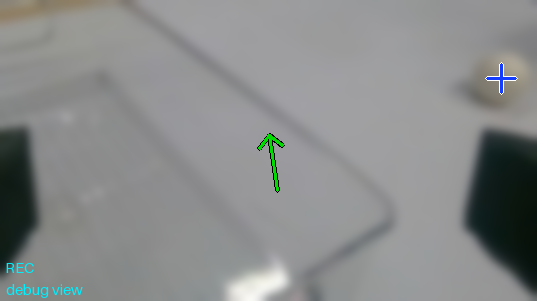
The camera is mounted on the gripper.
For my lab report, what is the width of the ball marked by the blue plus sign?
~4.3 cm
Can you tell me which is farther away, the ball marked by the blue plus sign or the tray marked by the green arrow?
The ball
